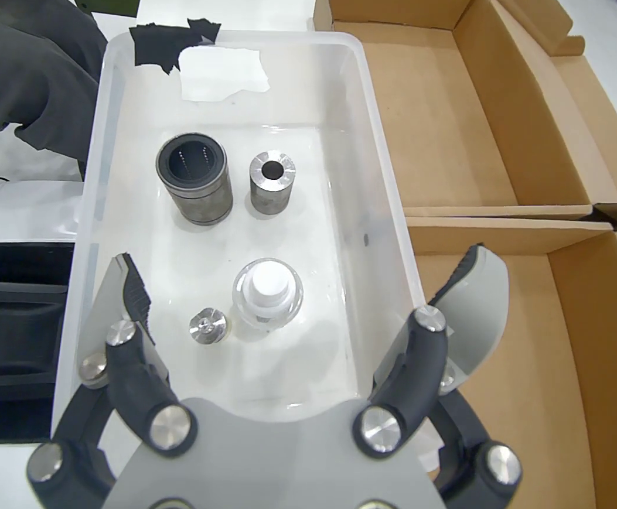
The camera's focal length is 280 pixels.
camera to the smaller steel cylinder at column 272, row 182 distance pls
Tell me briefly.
About 0.225 m from the camera.

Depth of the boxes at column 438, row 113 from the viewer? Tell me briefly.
About 0.335 m.

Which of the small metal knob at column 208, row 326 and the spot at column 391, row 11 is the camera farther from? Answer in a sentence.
That would be the spot at column 391, row 11.

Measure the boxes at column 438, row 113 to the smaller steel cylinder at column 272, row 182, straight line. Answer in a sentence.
It comes to 0.246 m.

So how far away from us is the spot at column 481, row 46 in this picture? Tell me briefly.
About 0.340 m from the camera.

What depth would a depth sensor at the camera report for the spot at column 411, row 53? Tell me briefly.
Maybe 0.356 m.

